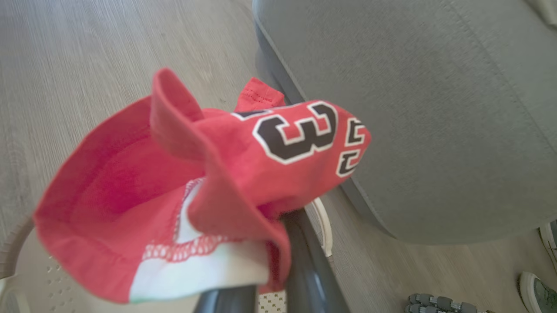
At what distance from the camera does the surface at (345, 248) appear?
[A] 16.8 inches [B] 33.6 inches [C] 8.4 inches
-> A
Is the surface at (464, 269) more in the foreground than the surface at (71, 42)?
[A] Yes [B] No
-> B
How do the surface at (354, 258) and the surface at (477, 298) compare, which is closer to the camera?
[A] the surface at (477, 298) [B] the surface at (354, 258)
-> B
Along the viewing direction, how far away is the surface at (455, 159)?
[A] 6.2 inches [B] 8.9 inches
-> B
